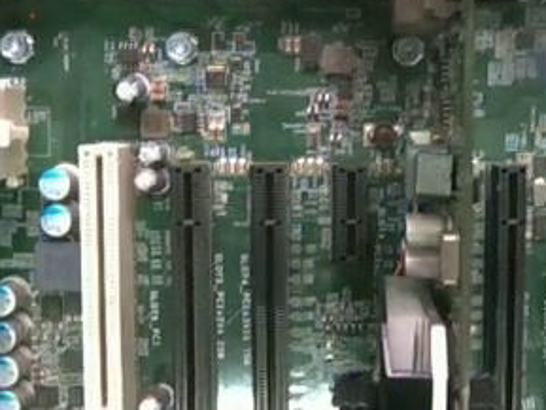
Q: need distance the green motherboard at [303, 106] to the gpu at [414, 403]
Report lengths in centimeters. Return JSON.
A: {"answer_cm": 9.0}
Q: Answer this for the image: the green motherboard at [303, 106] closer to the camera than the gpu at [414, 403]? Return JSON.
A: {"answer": false}
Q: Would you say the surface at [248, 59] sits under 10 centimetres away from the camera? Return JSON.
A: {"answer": false}
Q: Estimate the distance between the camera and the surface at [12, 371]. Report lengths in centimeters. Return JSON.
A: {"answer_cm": 20.2}
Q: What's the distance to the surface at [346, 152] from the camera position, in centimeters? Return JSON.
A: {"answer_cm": 19.3}
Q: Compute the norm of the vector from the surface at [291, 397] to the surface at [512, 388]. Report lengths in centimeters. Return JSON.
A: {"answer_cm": 5.8}
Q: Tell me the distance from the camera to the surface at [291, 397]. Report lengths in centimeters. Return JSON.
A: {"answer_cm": 20.1}
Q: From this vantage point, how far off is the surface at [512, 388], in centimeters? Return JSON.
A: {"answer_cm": 19.2}
